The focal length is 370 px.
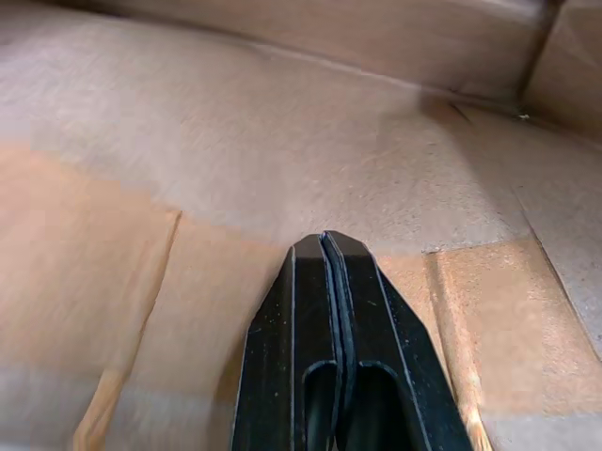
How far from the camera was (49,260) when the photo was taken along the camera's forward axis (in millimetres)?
83

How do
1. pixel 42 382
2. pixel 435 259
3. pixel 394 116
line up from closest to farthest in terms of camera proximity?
pixel 42 382 < pixel 435 259 < pixel 394 116

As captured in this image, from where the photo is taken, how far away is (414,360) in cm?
5.9

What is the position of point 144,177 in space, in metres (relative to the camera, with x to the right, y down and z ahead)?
(-0.042, -0.013, 0.102)

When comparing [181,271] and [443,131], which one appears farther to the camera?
[443,131]

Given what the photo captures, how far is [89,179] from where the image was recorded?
9.8 centimetres

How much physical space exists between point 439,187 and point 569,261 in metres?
0.041

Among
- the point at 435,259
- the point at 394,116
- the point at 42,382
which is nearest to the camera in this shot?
the point at 42,382

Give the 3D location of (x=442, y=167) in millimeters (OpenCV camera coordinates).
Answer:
(50, -19, 126)

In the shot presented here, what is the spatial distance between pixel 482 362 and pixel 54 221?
10.5 cm

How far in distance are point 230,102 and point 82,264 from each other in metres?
0.072

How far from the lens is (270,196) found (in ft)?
0.358

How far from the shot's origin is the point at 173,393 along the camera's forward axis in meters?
0.074

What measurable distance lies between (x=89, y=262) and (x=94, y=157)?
34 mm

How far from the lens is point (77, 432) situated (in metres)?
0.069

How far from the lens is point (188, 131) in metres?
0.116

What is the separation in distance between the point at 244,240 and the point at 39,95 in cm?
8.0

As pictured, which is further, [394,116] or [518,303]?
[394,116]

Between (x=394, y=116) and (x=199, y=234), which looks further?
(x=394, y=116)

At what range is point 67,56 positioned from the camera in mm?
124

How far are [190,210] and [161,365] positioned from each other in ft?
0.132

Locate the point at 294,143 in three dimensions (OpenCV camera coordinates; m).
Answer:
(0.000, -0.027, 0.124)

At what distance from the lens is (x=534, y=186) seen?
12.2 centimetres
